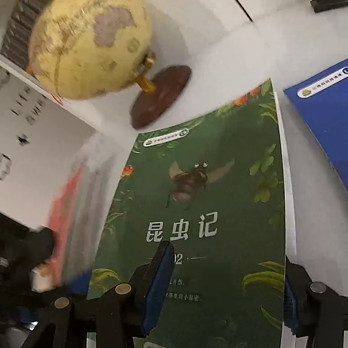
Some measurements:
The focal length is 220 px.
Camera-to-point (315, 312) range?
(A) 3.3 centimetres (B) 9.2 centimetres (C) 5.5 centimetres (D) 2.0 centimetres
C
Not the pixel distance, the real one: how far is the yellow globe at (86, 43) from the green insect book at (200, 209)?
(A) 44.7 centimetres (B) 31.5 centimetres (C) 22.1 centimetres (D) 63.6 centimetres
C
How far from the camera would you say the white table at (221, 47) is?
(A) 31.1 centimetres (B) 15.6 centimetres (C) 7.8 centimetres
A
what is distance between point (111, 32) and the white table at (221, 47)
(A) 18.5 centimetres (B) 10.6 centimetres
A
How far is point (213, 185) located from point (74, 272)?
(A) 23.2 centimetres (B) 49.5 centimetres
A
How far does the green insect book at (200, 209) lie from the point of view of this shot?
(A) 74.9 centimetres (B) 15.7 centimetres (C) 34.3 centimetres (D) 7.2 centimetres
B
Check whether the distance from the camera to point (111, 32) exceeds 50 centimetres.
(A) No (B) Yes
A
